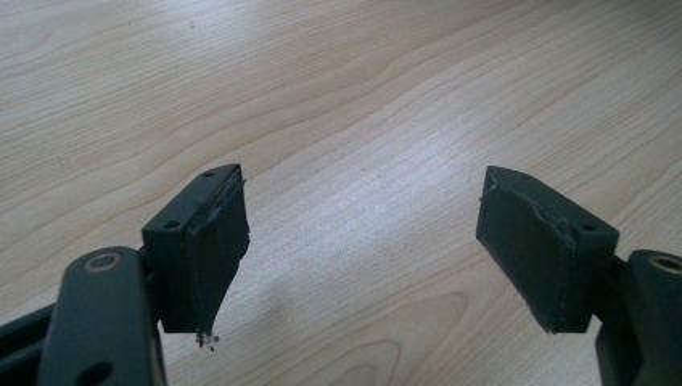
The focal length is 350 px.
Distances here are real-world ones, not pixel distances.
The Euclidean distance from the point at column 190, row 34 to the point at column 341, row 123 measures 11 centimetres.
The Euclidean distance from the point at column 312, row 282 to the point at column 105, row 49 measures 17 centimetres.
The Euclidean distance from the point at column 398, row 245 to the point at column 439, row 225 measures 2 centimetres.
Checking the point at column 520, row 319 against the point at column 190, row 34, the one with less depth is the point at column 520, row 319.
